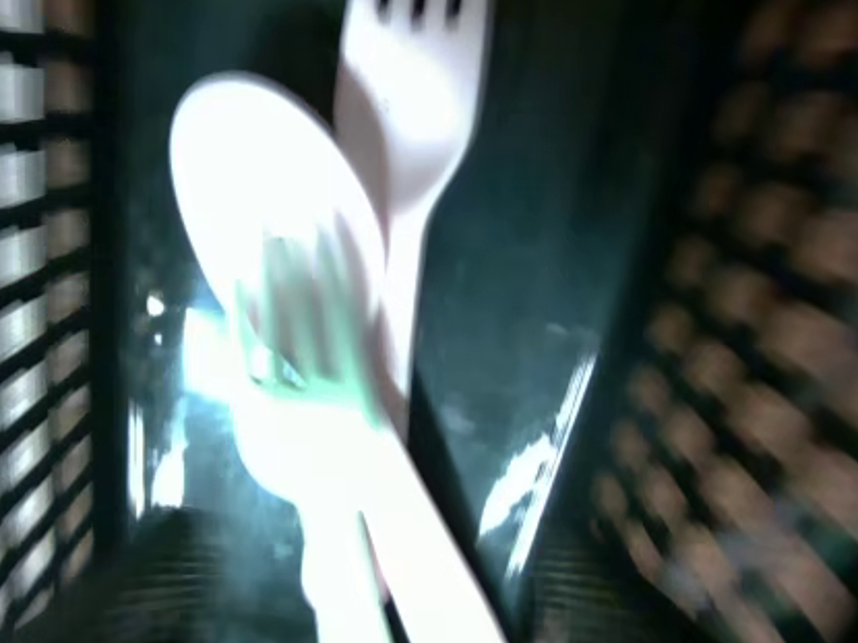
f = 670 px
The distance from the camera to the white fork at <412, 58> is 10.9 cm.
To line the gripper up with the white fork at <412, 58>, it should move 0.6 cm to the right and 6.4 cm up.
